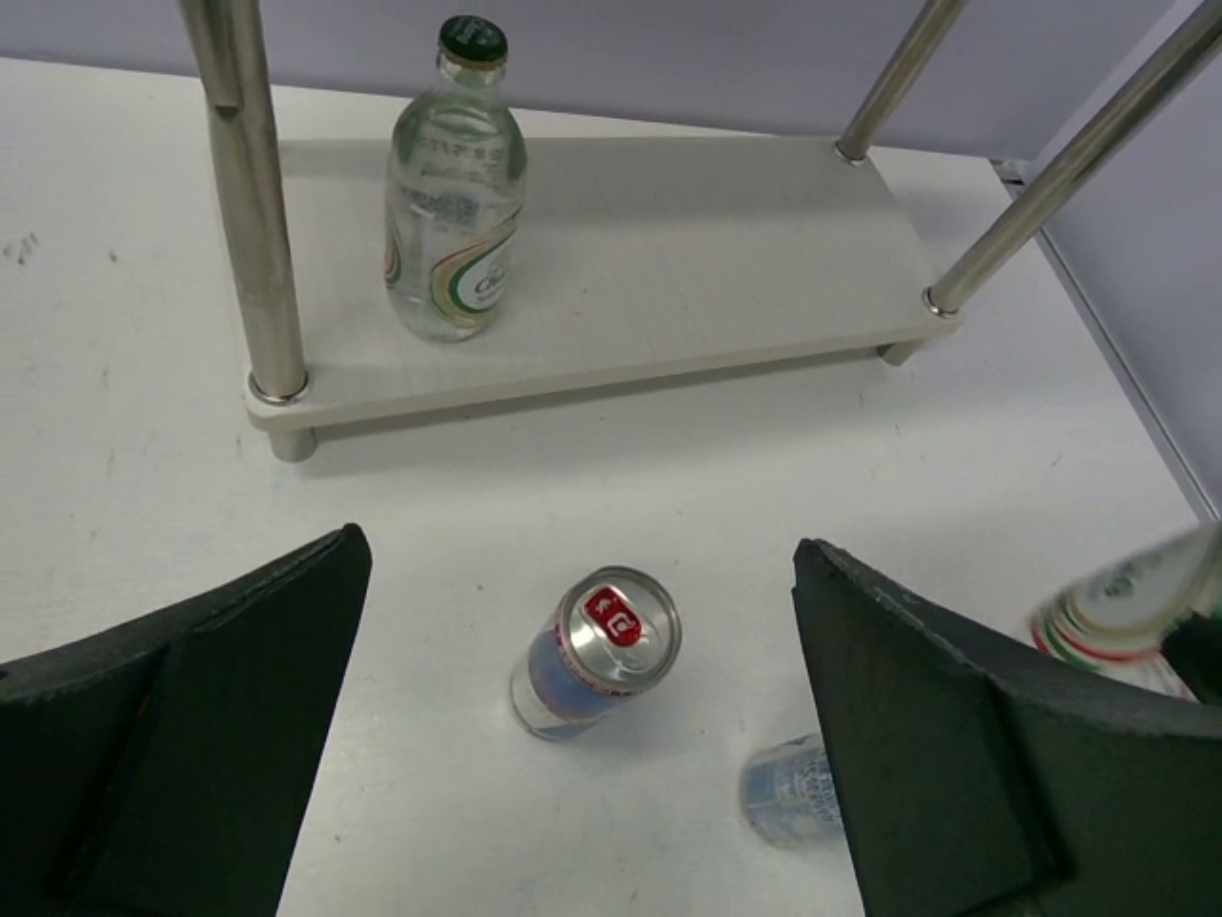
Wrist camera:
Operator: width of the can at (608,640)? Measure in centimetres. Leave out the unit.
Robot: 4.6
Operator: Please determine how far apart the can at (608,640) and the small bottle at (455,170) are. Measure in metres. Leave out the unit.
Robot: 0.212
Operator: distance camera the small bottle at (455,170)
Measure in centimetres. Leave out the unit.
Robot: 32.7
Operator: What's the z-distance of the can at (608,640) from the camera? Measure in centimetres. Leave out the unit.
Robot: 29.6
